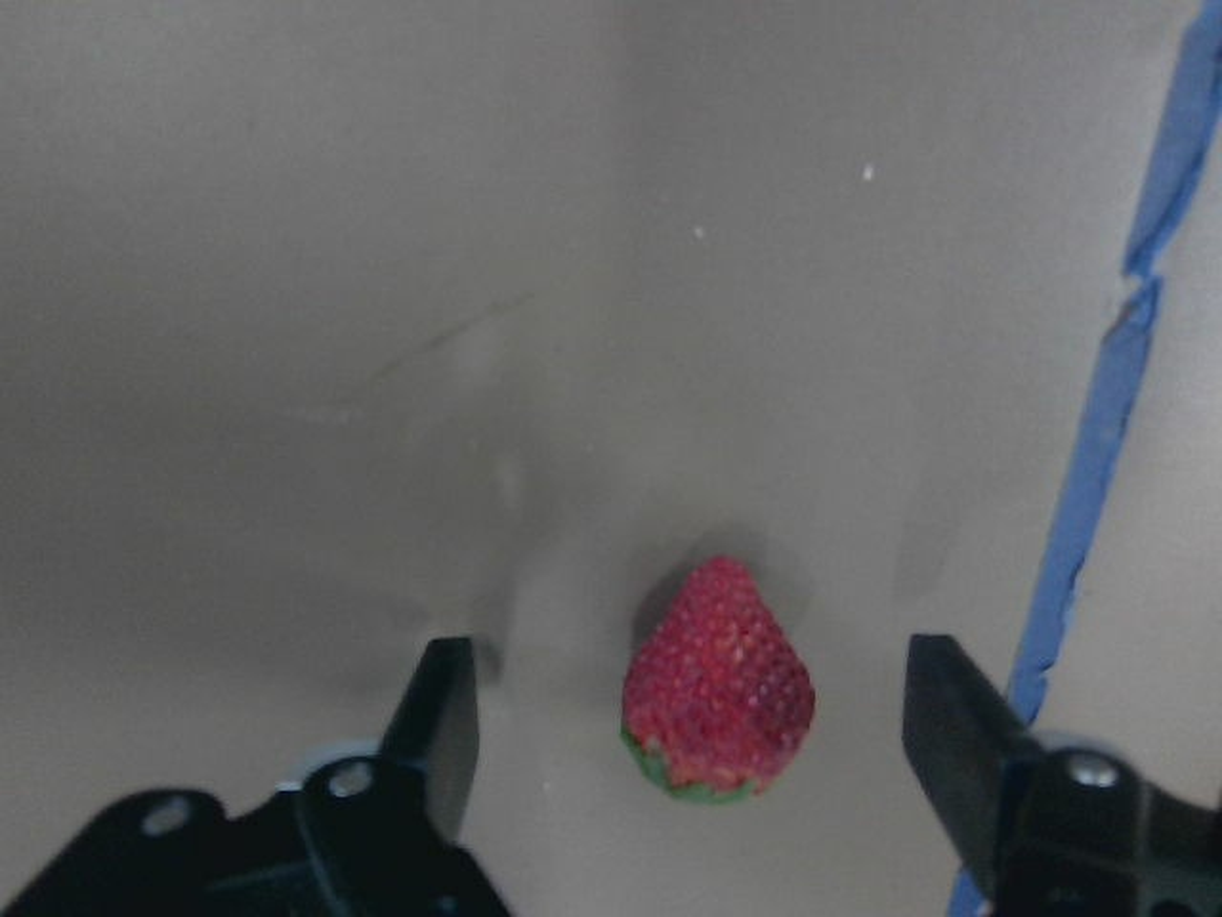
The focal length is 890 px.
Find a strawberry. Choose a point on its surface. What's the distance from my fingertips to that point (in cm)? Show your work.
Where the fingertips would meet: at (690, 673), depth ≈ 15.9 cm
Strawberry: at (718, 692), depth ≈ 13.8 cm
Ahead = object depth - fingertip depth = 13.8 - 15.9 = -2.1 cm
Right of the fingertips ≈ 0.3 cm
Down from the fingertips ≈ -0.2 cm
Straight-line distance = √(ahead² + right² + down²) = √((-2.1)² + 0.3² + (-0.2)²) = 2.1 cm
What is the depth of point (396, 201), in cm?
11.4
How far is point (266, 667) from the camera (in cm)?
14.4
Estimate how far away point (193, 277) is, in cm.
11.3
